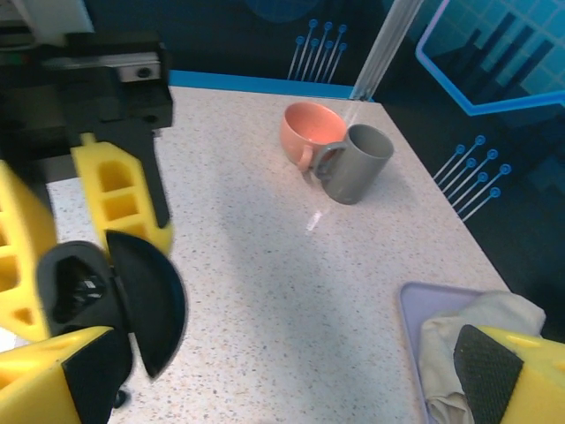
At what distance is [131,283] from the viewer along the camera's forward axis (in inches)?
3.89

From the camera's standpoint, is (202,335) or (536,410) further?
(202,335)

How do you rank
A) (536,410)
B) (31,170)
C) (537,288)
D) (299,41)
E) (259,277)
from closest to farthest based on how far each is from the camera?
(536,410)
(31,170)
(259,277)
(537,288)
(299,41)

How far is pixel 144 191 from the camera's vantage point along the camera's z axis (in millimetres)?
121

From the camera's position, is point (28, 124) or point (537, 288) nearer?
point (28, 124)

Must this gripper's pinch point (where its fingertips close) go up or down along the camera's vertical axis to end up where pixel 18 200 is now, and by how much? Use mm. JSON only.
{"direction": "up", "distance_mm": 40}

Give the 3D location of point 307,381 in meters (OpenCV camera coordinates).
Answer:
(0.028, 0.193, 0.401)

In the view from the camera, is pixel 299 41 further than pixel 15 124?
Yes

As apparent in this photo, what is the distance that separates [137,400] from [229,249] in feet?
0.684

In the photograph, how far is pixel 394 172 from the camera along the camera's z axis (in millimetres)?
702

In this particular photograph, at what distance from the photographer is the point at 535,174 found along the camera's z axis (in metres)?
0.546

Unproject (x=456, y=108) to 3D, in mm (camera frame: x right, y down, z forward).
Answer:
(339, -210, 672)

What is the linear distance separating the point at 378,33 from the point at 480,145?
1.222ft

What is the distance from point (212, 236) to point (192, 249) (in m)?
0.036

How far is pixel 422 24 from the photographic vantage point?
74.3cm

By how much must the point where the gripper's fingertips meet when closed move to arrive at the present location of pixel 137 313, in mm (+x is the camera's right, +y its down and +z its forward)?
(-43, -7, 4)

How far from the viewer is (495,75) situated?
1.959 ft

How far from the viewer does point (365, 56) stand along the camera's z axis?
2.778 ft

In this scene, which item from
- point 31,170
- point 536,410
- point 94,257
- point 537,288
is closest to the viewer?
point 536,410

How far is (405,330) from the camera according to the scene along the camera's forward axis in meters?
0.471

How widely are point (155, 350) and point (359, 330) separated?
0.405 metres

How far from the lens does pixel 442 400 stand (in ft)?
1.316

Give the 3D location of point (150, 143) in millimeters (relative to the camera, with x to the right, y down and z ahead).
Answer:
(-47, -26, 122)

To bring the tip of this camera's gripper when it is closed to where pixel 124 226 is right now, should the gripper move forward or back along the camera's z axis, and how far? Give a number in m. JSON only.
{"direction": "forward", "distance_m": 0.025}

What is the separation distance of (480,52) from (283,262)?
0.525m

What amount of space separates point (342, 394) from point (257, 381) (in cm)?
10.3

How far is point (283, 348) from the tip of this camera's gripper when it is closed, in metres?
0.347
